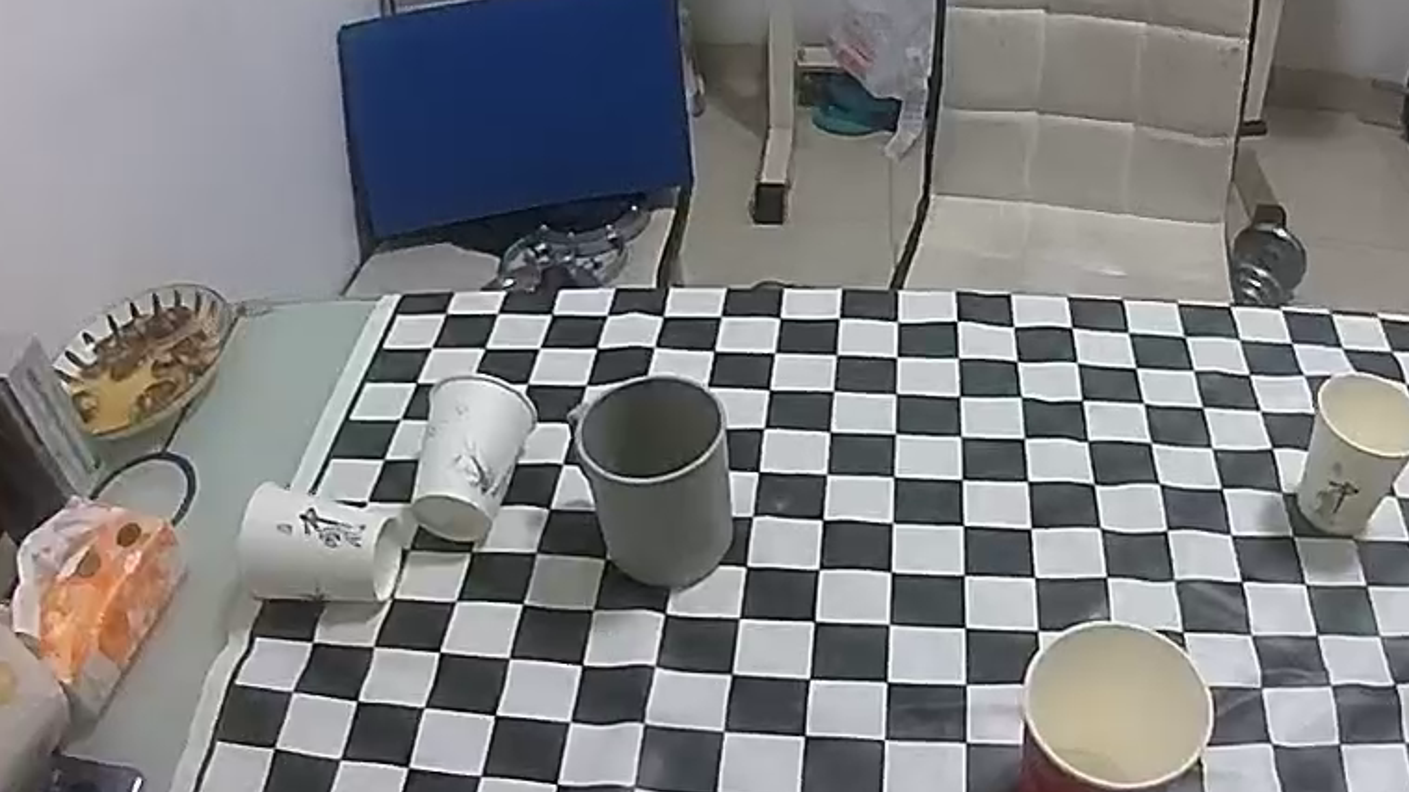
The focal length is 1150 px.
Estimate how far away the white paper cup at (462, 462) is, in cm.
76.7
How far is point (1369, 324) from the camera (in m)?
0.879
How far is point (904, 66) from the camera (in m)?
2.400
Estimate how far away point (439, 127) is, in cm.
143.1
